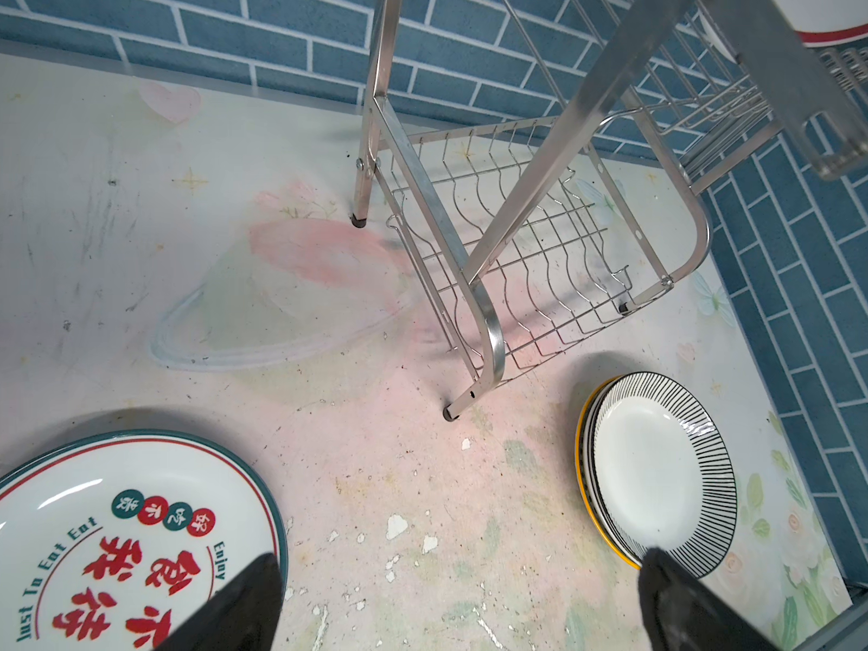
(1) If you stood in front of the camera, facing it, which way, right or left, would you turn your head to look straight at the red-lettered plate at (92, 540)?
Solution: right
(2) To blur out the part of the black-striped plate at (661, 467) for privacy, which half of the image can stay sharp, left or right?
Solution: left
